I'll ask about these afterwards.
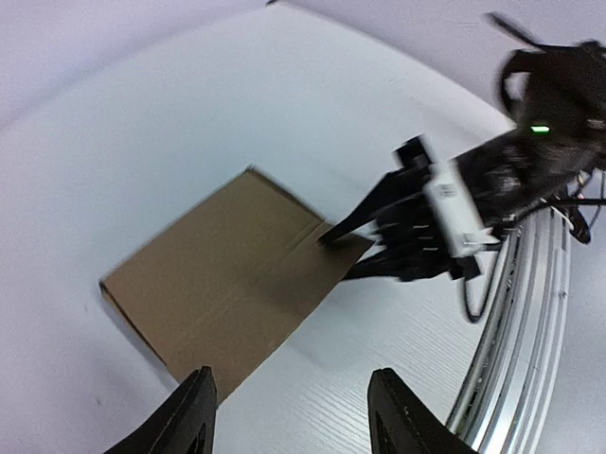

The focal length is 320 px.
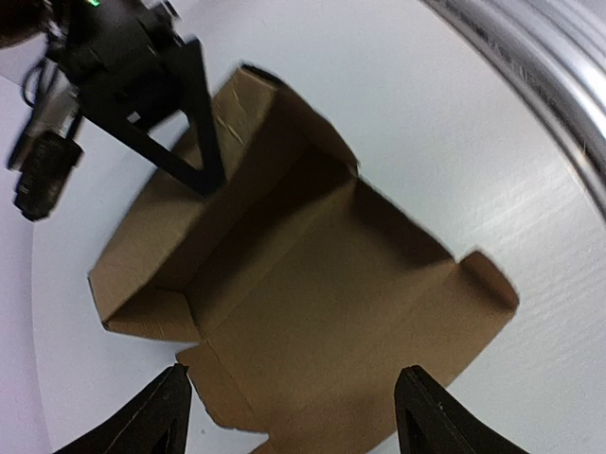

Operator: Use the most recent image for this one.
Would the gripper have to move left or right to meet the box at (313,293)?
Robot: right
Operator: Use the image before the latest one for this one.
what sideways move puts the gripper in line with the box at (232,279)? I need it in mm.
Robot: left by 49
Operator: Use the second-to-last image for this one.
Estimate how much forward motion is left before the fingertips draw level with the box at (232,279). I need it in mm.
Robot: 144
